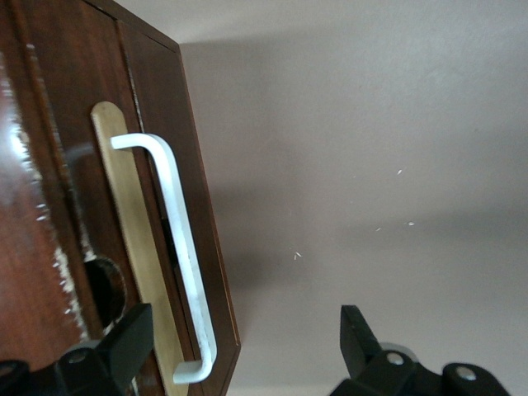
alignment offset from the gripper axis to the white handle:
41 millimetres left and 56 millimetres down
